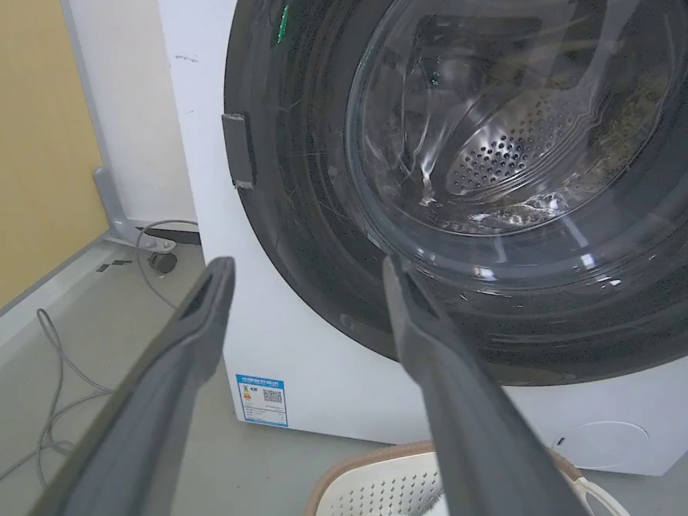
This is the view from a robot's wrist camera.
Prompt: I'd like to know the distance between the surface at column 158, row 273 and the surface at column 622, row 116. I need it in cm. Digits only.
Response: 96.8

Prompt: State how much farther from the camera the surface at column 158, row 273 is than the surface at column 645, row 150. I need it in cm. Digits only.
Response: 60.4

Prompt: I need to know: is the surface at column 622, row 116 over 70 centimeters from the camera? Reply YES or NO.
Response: NO

